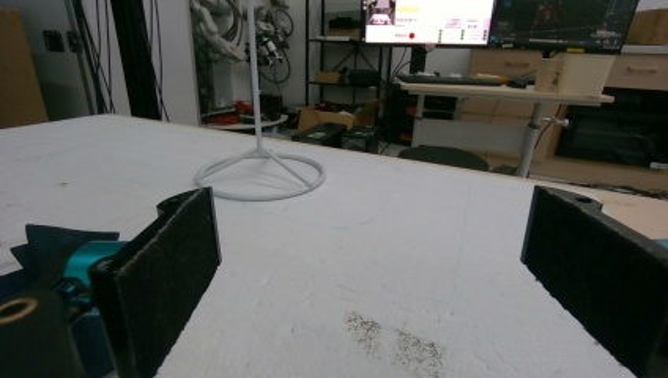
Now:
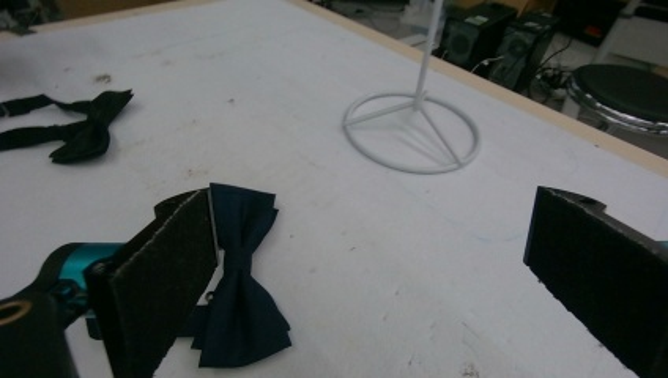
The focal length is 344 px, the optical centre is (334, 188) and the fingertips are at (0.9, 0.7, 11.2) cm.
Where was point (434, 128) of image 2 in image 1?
[287, 169]
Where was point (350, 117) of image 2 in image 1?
[202, 175]
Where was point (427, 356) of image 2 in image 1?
[309, 319]
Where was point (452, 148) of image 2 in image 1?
[304, 179]
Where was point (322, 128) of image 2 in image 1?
[173, 187]
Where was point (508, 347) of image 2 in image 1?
[383, 290]
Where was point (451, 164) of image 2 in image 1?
[302, 188]
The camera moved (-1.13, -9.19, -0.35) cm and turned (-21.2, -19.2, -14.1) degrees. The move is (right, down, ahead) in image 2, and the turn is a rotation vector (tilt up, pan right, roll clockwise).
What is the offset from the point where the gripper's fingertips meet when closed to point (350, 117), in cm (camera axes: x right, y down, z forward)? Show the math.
Match in image 1: (202, 175)
Lens distortion: small
Corrected for the turn = (202, 175) rotated by (21.2, 19.2, 14.1) degrees = (340, 25)
Shift in y = 25 - 117 = -92 px
Pixels from centre = 25 - 188 = -163 px
Depth = (focal length * move down - pixels from centre * move ahead) / shift = (344 * (-9.19) - (-163) * (-0.35)) / (-92) = (-3161.36 - 57.05) / (-92) = -3218.41 / (-92) = 35.0 cm
Right of the camera = (x - centre x) * depth / focal length = (350 - 334) * 35.0 / 344 = 1.6 cm
Down from the camera = (y - centre y) * depth / focal length = (117 - 188) * 35.0 / 344 = -7.2 cm
From the fingertips = (right, down, depth) - fingertips = (1.6, -7.2, 35.0) - (0.9, 0.7, 11.2) = (0.7, -7.9, 23.8) cm
Between the fingers? no
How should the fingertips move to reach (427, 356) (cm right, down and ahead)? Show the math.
Match in image 1: (309, 319)
Lens distortion: small
Corrected for the turn = (309, 319) rotated by (21.2, 19.2, 14.1) degrees = (410, 192)
Shift in y = 192 - 356 = -164 px
Pixels from centre = 192 - 188 = 4 px
Depth = (focal length * move down - pixels from centre * move ahead) / shift = (344 * (-9.19) - 4 * (-0.35)) / (-164) = (-3161.36 - (-1.4)) / (-164) = -3159.96 / (-164) = 19.3 cm
Right of the camera = (x - centre x) * depth / focal length = (427 - 334) * 19.3 / 344 = 5.2 cm
Down from the camera = (y - centre y) * depth / focal length = (356 - 188) * 19.3 / 344 = 9.4 cm
From the fingertips = (right, down, depth) - fingertips = (5.2, 9.4, 19.3) - (0.9, 0.7, 11.2) = (4.3, 8.7, 8.1) cm
Between the fingers? no
